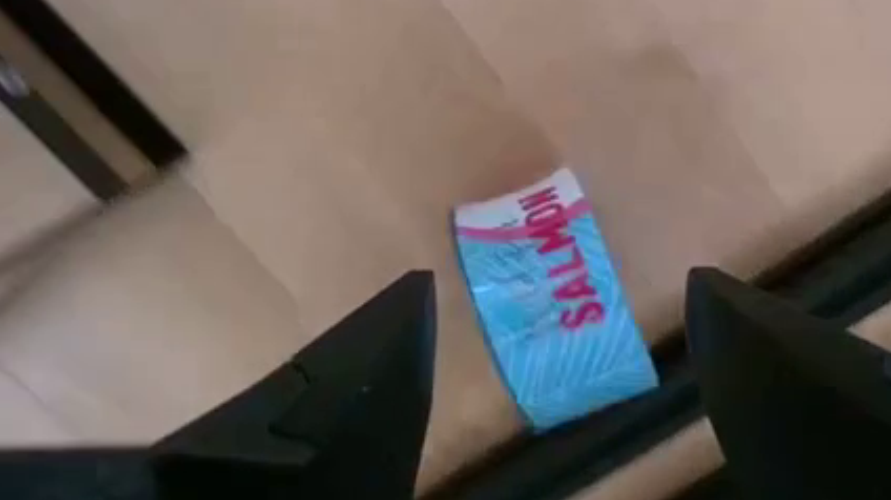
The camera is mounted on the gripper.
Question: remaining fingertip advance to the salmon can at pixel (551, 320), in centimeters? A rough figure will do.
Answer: Approximately 5 centimeters

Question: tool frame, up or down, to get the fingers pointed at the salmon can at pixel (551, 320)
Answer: Down

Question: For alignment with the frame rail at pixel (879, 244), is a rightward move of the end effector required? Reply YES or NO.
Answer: YES

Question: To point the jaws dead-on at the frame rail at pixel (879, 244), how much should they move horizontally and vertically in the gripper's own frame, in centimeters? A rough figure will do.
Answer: 10 centimeters right; 3 centimeters down

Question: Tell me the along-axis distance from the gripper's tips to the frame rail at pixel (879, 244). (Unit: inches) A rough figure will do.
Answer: Approximately 3 inches

